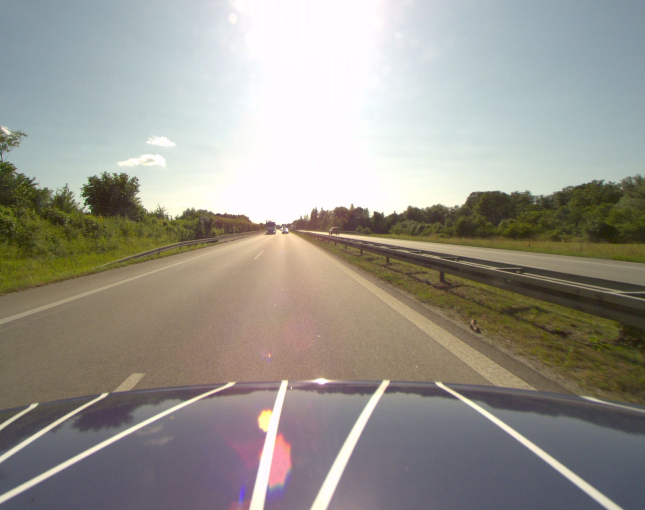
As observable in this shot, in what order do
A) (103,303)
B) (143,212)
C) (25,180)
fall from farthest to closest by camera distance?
(143,212), (25,180), (103,303)

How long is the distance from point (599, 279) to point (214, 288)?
11.7m

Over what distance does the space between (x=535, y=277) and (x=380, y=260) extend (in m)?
5.18

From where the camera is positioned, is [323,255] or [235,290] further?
[323,255]

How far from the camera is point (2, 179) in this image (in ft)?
43.6

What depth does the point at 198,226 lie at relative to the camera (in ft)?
117

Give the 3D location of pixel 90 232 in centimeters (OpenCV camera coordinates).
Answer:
(-1501, -140, 1740)

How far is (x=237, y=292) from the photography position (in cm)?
773

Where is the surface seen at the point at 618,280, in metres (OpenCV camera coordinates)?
(8.72, 0.69, 10.37)

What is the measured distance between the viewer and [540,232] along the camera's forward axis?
63774 mm

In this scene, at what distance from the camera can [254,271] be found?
37.9 ft

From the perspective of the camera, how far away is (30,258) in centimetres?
1186

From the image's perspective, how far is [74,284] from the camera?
9.55 metres

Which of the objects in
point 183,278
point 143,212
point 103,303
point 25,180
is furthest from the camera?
point 143,212

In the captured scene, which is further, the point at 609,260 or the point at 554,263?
the point at 609,260

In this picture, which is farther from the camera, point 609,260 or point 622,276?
point 609,260

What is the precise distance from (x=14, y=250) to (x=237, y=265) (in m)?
9.61

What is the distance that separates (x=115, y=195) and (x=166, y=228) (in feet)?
25.0

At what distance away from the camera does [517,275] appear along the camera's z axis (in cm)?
1078

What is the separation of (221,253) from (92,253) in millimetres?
7623

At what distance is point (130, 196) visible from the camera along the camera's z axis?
2711cm

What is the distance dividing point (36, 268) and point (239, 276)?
31.1ft

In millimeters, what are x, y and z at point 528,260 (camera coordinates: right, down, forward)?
(9487, 190, 15643)
